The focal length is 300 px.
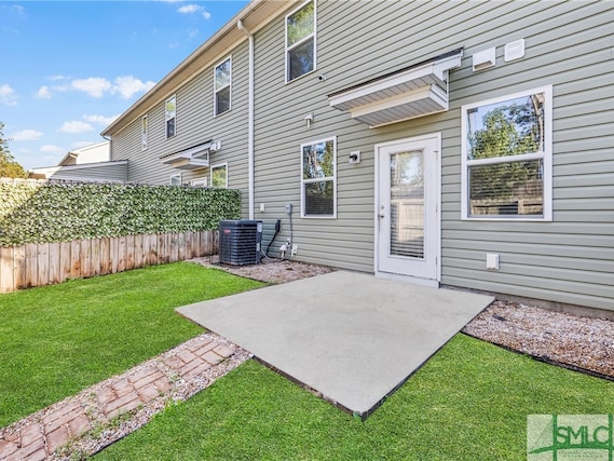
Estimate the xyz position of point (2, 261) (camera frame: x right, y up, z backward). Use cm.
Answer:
(-444, -46, -418)

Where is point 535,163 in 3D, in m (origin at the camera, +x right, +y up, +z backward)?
(2.53, 0.74, -3.49)

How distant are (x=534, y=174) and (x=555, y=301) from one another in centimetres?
141

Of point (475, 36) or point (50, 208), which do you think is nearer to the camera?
point (475, 36)

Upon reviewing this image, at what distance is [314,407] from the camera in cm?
174

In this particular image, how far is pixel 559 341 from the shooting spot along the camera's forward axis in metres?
2.62

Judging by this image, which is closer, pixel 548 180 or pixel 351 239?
pixel 548 180

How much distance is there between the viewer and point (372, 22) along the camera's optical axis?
16.1 ft

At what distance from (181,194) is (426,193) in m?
4.84

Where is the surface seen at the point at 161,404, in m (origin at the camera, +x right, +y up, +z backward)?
(-0.88, -1.05, -1.77)

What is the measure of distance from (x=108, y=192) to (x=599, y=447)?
255 inches

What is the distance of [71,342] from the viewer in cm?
259

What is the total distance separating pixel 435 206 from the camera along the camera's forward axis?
4.23 meters

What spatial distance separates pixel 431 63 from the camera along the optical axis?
11.6 feet

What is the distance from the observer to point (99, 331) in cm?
281

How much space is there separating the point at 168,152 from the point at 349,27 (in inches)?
301

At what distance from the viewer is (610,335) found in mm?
2752

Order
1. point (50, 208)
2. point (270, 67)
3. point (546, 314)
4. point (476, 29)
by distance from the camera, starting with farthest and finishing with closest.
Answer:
1. point (270, 67)
2. point (50, 208)
3. point (476, 29)
4. point (546, 314)

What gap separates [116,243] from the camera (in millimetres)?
5446

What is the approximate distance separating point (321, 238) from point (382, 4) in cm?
391

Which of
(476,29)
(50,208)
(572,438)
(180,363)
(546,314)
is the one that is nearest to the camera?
(572,438)

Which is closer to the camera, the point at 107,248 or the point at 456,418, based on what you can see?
the point at 456,418

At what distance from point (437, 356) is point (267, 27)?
7326mm
